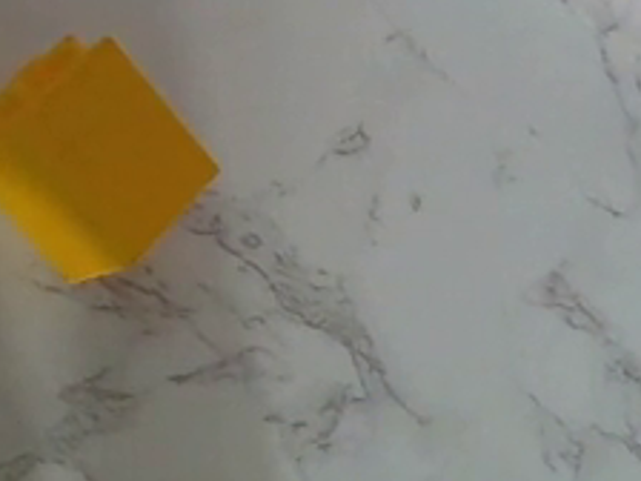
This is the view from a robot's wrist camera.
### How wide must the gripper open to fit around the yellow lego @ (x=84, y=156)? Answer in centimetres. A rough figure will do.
Somewhere near 4 cm.

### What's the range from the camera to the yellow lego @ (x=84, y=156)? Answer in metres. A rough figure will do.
0.23 m or so.

